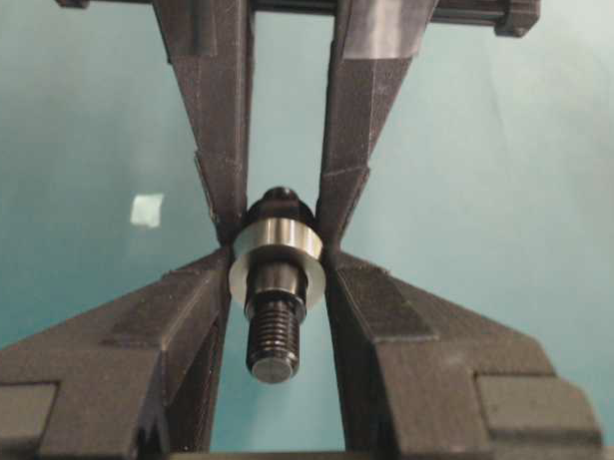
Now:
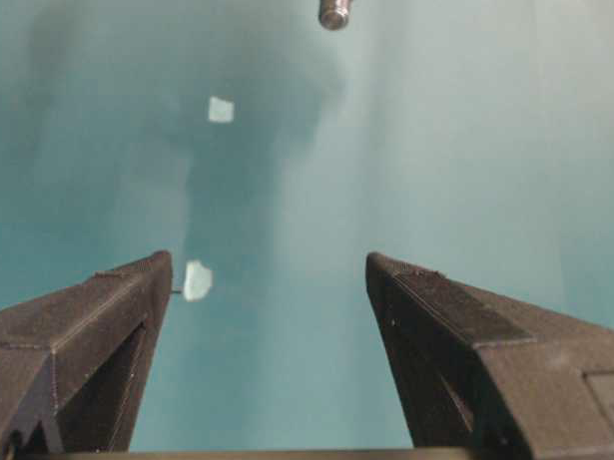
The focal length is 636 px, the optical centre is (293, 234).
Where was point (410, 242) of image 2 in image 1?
out of view
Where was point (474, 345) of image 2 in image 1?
on the gripper
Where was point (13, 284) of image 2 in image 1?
out of view
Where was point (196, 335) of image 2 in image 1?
out of view
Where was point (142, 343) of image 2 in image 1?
on the gripper
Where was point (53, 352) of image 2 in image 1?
on the gripper
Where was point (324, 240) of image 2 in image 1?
out of view
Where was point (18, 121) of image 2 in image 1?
out of view
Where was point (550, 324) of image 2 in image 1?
on the gripper
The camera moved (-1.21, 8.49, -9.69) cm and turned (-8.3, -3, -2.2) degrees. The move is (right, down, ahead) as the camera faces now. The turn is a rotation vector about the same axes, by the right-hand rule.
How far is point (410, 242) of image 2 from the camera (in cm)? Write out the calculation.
Match in image 1: out of view, so can't triangulate
Depth ≈ 27.8 cm
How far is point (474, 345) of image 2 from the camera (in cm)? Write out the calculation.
Match in image 1: it moves with the camera, so can't triangulate
Depth ≈ 8.1 cm
